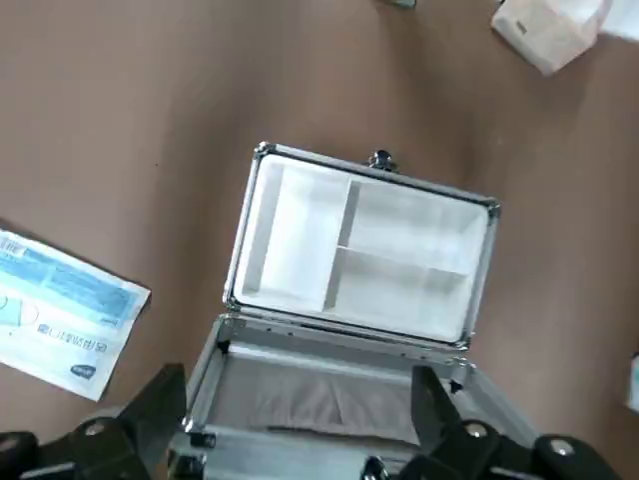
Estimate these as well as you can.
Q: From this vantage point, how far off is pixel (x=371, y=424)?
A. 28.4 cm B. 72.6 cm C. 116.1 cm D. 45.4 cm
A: A.
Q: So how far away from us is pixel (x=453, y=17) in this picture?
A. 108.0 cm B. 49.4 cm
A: B.
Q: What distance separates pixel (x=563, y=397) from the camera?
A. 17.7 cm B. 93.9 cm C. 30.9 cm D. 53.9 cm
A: D.
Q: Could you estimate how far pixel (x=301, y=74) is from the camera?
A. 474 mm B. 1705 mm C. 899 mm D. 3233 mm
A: A.
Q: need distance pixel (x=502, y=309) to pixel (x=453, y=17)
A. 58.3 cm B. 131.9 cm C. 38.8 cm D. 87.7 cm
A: C.
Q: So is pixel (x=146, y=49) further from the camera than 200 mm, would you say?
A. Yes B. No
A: A.
